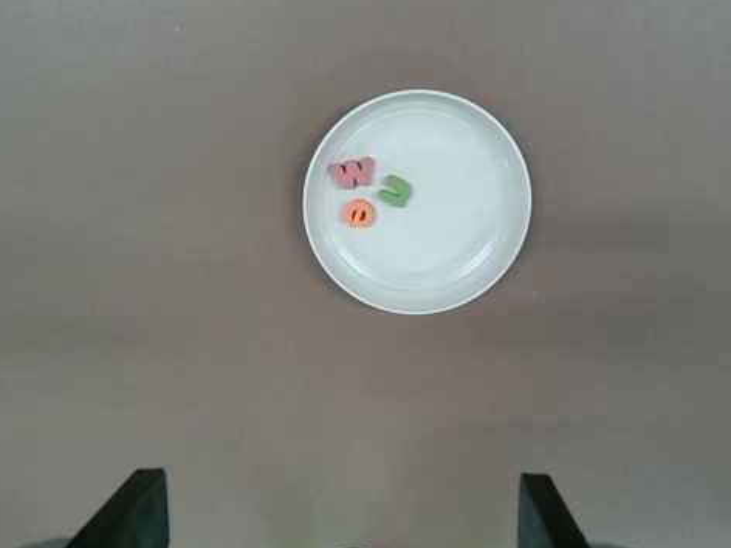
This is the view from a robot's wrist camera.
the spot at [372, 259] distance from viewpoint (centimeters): 55.2
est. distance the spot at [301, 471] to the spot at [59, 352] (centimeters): 27.0
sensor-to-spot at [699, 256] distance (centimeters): 54.7
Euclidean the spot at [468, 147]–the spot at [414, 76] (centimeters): 7.6
